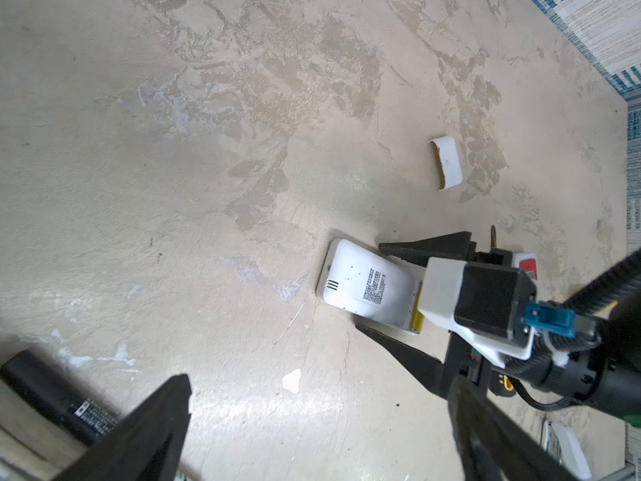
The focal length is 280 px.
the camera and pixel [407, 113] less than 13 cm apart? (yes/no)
no

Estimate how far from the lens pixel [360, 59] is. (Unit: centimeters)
27.2

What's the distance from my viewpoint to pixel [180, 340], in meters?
0.194

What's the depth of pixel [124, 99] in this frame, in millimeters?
180

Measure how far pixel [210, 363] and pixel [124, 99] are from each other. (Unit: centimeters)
17.8

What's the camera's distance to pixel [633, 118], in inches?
25.0

